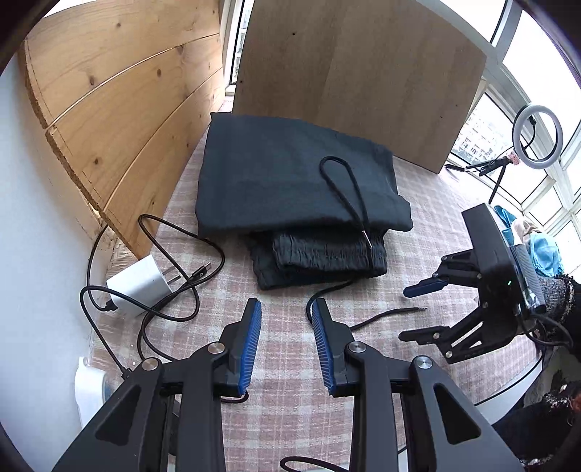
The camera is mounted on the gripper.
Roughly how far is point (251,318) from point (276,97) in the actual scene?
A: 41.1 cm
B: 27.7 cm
A
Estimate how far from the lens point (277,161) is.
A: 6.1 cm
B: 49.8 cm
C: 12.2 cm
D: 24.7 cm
D
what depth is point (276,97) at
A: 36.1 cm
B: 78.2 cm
A
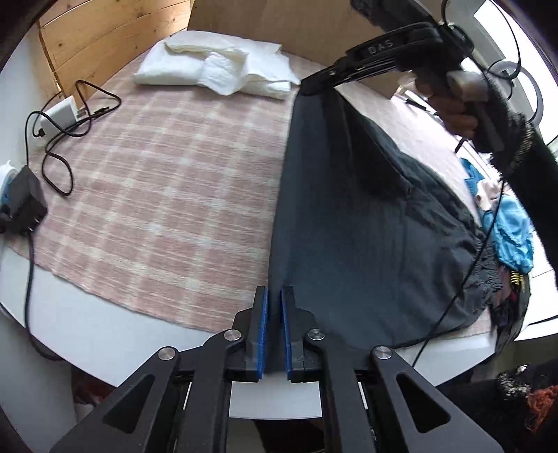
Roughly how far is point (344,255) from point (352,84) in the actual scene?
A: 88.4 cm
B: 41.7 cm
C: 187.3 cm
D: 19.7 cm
B
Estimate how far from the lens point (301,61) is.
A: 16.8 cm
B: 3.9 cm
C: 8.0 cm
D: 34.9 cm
D
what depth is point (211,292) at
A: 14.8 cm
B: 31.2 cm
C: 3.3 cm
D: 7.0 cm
A
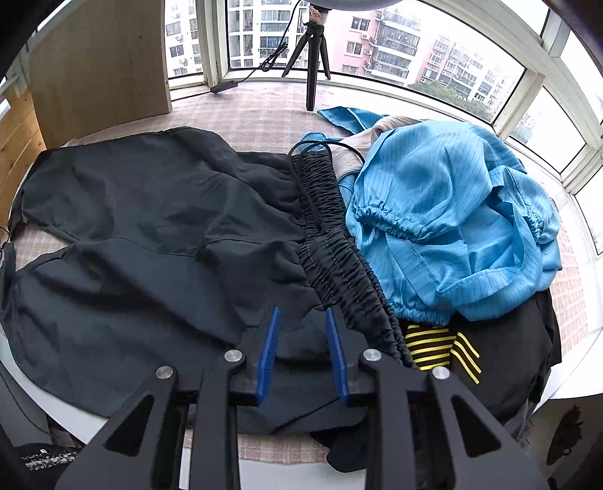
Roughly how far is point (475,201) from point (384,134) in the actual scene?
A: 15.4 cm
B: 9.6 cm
A
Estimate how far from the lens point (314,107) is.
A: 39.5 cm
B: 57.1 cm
A
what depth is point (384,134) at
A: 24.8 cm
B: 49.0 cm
A
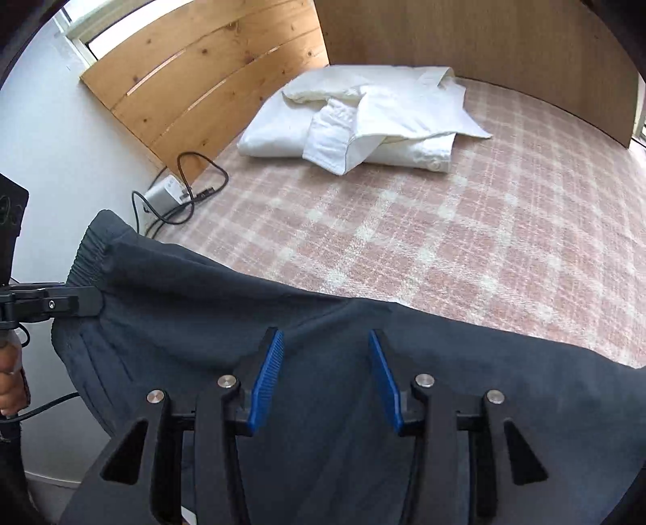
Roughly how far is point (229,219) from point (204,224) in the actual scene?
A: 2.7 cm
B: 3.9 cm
B
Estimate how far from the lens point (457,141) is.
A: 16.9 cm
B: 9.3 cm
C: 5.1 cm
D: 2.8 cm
A
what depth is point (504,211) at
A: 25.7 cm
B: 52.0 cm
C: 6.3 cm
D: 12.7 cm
D
